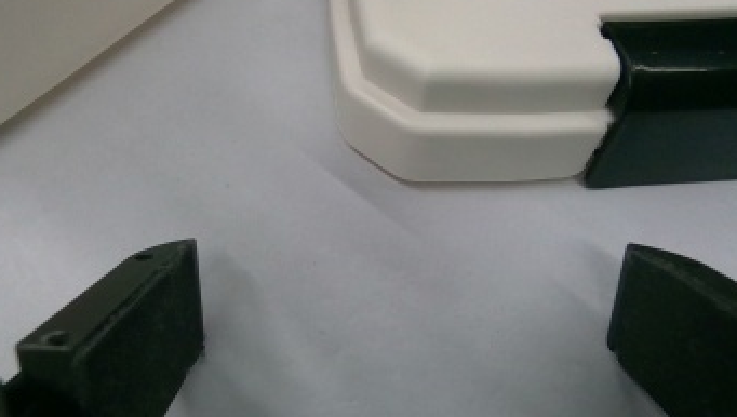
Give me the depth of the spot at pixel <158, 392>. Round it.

Close to 7cm.

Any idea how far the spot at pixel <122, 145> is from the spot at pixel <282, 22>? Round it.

I get 6cm.

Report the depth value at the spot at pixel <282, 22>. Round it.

14cm or so.

